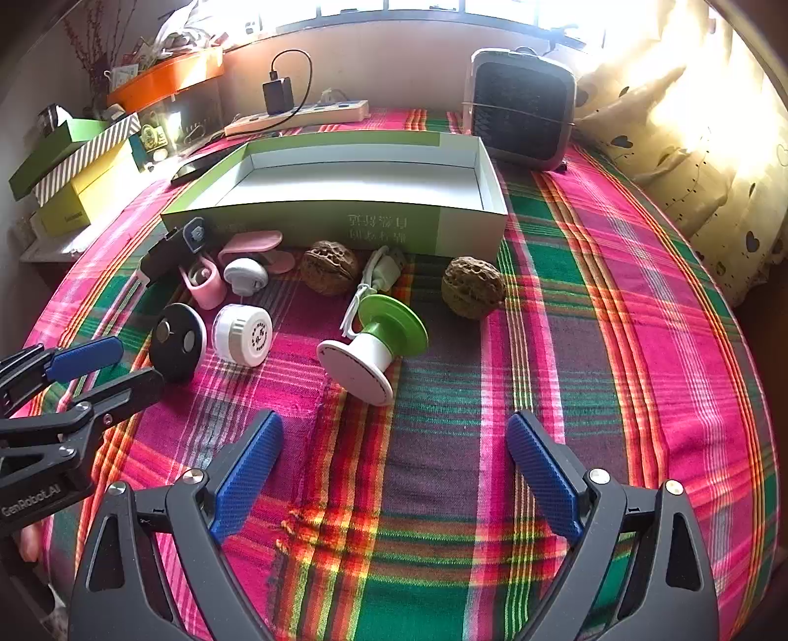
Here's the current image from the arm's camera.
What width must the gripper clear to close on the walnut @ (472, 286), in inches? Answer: The true width of the walnut @ (472, 286) is 1.2 inches.
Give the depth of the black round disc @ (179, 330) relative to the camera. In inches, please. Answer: The distance between the lens and the black round disc @ (179, 330) is 4.9 inches.
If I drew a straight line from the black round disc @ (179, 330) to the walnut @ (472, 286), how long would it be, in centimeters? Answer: Between the black round disc @ (179, 330) and the walnut @ (472, 286), the distance is 14.4 centimeters.
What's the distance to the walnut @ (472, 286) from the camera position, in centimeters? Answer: Measured from the camera, the walnut @ (472, 286) is 13.4 centimeters away.
